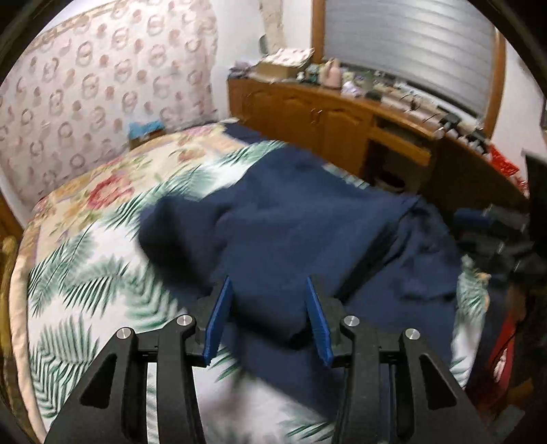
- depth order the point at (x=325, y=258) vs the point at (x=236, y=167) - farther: the point at (x=236, y=167)
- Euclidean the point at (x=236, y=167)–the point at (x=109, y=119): 66.8 in
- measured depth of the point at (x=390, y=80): 39.6 in
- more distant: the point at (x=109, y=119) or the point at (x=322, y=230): the point at (x=109, y=119)
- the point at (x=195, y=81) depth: 55.9 in
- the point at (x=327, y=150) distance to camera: 49.0 in
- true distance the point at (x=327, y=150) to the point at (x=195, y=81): 50.6 in
